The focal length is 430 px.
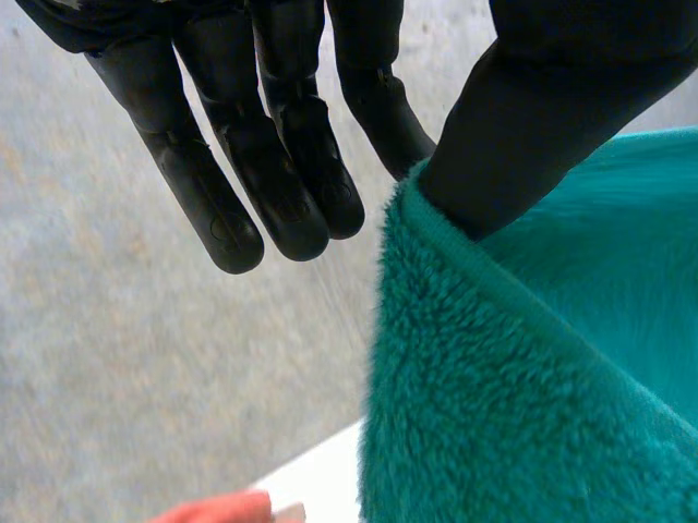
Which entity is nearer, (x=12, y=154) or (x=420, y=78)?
(x=12, y=154)

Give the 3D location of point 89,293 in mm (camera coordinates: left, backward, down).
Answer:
(373, -609, 41)

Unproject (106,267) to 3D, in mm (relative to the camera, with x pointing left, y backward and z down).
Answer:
(353, -617, 3)

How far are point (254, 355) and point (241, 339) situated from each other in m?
0.034

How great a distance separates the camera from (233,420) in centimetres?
66.3

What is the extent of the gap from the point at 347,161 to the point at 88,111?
39.9cm

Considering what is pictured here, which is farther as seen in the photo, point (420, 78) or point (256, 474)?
point (420, 78)

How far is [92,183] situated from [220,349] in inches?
12.09

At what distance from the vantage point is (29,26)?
0.604 metres

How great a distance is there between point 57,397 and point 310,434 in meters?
0.371

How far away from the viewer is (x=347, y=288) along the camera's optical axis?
28.77 inches

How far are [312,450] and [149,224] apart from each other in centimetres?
43.6

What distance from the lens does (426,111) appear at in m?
0.798

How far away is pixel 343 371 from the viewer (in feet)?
2.367

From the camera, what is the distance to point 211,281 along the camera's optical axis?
66.1cm

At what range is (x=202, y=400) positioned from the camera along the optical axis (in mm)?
650

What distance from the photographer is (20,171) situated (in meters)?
0.589

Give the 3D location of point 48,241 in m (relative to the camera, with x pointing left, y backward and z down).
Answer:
(0.423, -0.596, -0.034)

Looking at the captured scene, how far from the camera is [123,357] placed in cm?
61.9

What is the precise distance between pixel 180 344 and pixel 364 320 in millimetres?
297

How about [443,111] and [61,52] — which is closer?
[61,52]
